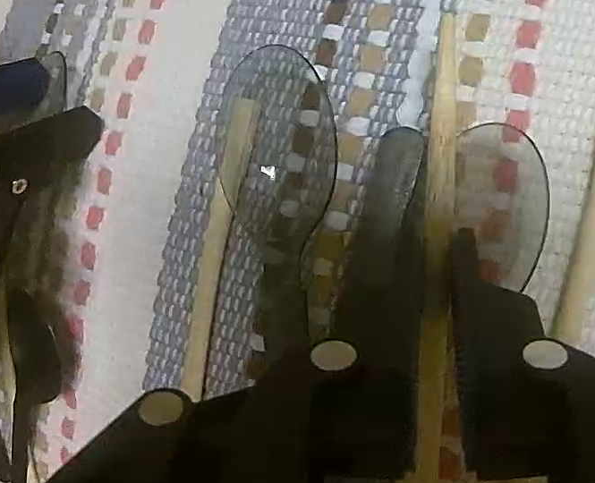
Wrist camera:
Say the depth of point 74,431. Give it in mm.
183 mm
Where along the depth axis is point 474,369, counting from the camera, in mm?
77 mm
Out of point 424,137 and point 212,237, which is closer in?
point 424,137
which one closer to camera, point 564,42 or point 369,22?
point 564,42
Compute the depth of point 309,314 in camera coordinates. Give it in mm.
149 mm
